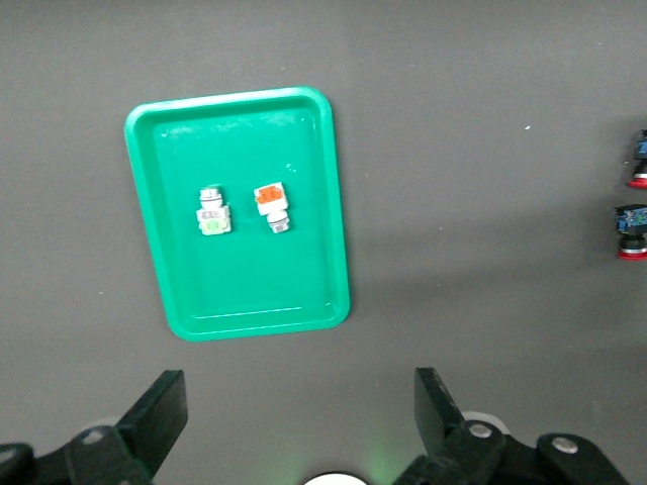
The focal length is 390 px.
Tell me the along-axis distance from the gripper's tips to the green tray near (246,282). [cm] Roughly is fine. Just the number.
41
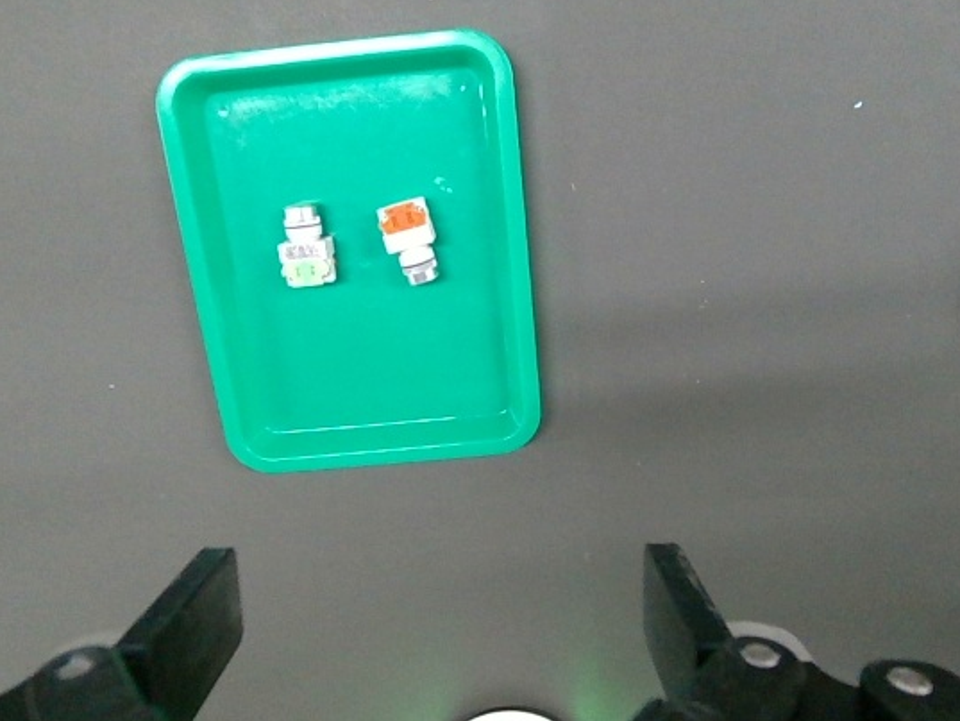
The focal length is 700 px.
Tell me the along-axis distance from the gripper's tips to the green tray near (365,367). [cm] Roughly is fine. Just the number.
42
